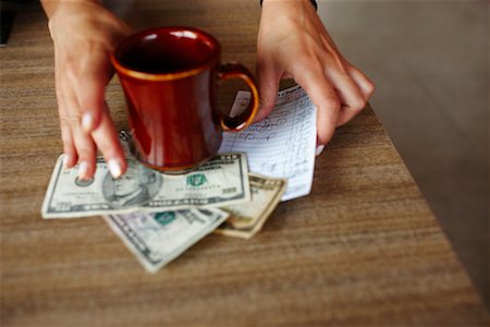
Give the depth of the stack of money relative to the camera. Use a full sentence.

The distance between the lens and the stack of money is 59.4 centimetres.

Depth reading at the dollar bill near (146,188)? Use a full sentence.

The dollar bill near (146,188) is at a depth of 60.8 centimetres.

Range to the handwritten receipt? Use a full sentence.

The handwritten receipt is at a depth of 66.0 centimetres.

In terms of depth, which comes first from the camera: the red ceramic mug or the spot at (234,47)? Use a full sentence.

Between the red ceramic mug and the spot at (234,47), the one more in the foreground is the red ceramic mug.

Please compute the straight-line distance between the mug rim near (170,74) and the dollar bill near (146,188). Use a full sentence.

The actual distance between the mug rim near (170,74) and the dollar bill near (146,188) is close to 10.0 centimetres.

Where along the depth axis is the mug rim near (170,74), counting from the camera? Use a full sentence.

Measured from the camera, the mug rim near (170,74) is 55.1 centimetres away.

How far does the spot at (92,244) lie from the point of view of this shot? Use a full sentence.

Relative to the camera, the spot at (92,244) sits at a depth of 57.1 centimetres.

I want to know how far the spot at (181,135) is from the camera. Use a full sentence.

The spot at (181,135) appears at a camera distance of 58.9 centimetres.

